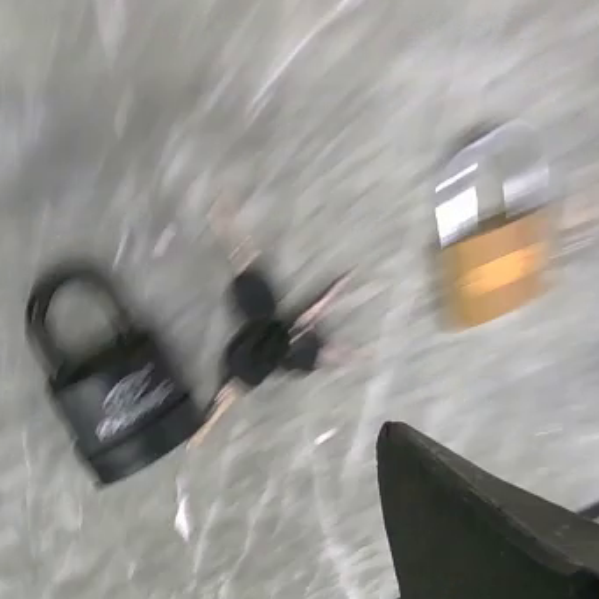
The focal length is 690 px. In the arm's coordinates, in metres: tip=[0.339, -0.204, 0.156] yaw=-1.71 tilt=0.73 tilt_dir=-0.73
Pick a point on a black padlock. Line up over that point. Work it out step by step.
Black padlock: pixel (111, 387)
Where the gripper would land: (31, 296)
Offset right in the picture ≈ 0.025 m
Offset up in the picture ≈ -0.035 m
Picture right, in the arm's axes = (cos(yaw), sin(yaw)) = (cos(-1.71), sin(-1.71)) = (-0.139, -0.990)
Picture up, in the arm's axes = (-sin(yaw), cos(yaw)) = (0.990, -0.139)
Move = offset right * picture right + offset up * picture up = 0.025 * (-0.139, -0.990) + (-0.035) * (0.990, -0.139) = (-0.038, -0.020) m
Goal = tip + move = (0.339, -0.204) + (-0.038, -0.020) = (0.301, -0.224) m
Distance to move = sqrt((-0.038)^2 + (-0.020)^2) = 0.043 m
Lined up before moving (within 0.02 m)? 0.043 >= 0.02, so no
